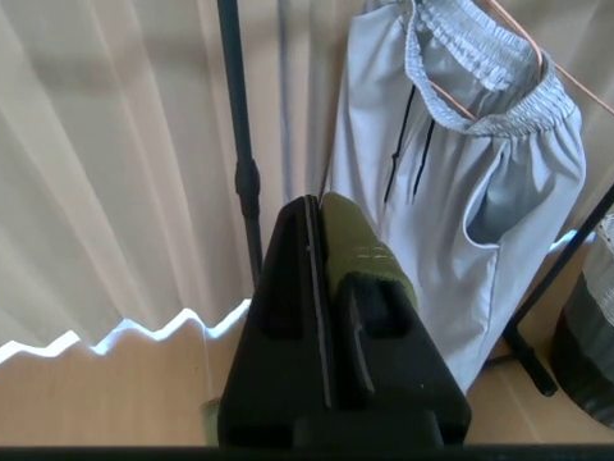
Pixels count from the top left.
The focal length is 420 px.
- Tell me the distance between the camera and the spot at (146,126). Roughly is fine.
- 77 cm
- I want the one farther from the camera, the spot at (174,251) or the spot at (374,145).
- The spot at (174,251)
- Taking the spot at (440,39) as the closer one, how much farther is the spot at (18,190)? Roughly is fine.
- 28 cm
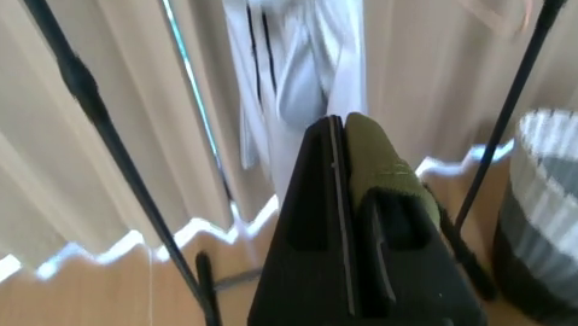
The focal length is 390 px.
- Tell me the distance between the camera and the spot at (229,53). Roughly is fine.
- 79 cm
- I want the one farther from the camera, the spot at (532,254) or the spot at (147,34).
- The spot at (532,254)
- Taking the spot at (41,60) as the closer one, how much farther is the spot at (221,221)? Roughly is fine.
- 46 cm
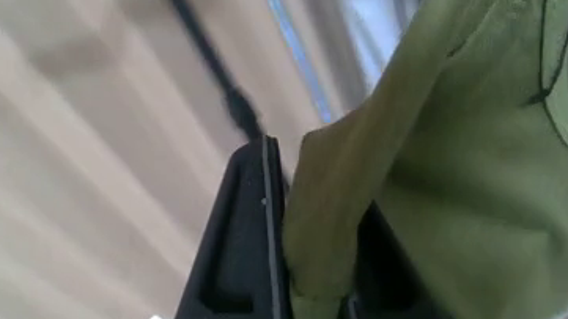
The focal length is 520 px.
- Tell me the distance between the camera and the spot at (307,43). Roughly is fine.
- 88 cm
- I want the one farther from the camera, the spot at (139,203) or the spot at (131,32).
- The spot at (139,203)
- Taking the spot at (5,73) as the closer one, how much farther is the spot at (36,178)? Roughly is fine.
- 17 cm
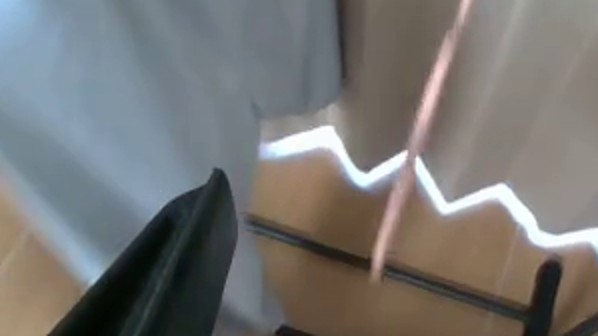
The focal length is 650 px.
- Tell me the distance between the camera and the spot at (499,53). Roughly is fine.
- 87 cm
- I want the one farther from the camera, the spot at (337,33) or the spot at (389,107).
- The spot at (389,107)
